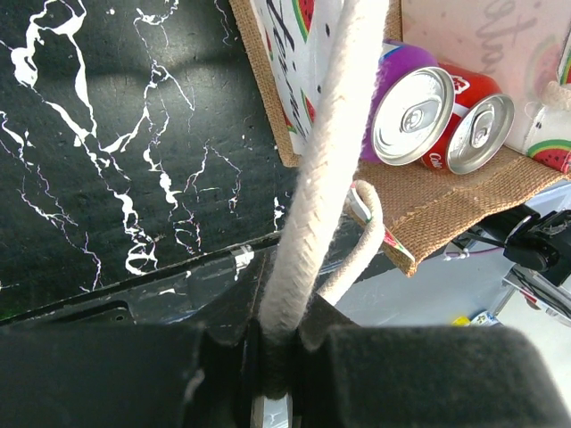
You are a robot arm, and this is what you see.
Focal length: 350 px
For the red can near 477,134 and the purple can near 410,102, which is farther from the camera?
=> the red can
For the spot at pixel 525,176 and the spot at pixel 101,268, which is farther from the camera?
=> the spot at pixel 101,268
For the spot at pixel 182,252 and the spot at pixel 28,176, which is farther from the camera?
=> the spot at pixel 182,252
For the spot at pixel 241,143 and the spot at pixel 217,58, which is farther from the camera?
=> the spot at pixel 241,143
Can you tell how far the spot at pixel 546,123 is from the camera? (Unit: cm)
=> 21 cm
